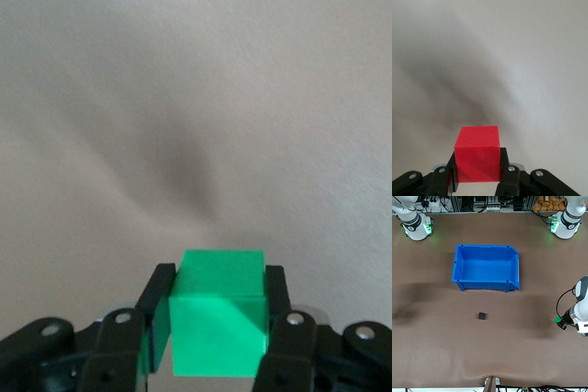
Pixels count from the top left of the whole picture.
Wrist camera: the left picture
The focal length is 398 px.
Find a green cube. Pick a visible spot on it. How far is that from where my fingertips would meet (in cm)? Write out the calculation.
Where the fingertips would meet: at (219, 304), depth ≈ 16.4 cm
Green cube: at (219, 311), depth ≈ 13.9 cm
Ahead = object depth - fingertip depth = 13.9 - 16.4 = -2.5 cm
Right of the fingertips ≈ 0.1 cm
Down from the fingertips ≈ -0.7 cm
Straight-line distance = √(ahead² + right² + down²) = √((-2.5)² + 0.1² + (-0.7)²) = 2.6 cm
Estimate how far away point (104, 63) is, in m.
0.207
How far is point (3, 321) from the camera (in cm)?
24.3
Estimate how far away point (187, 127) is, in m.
0.215
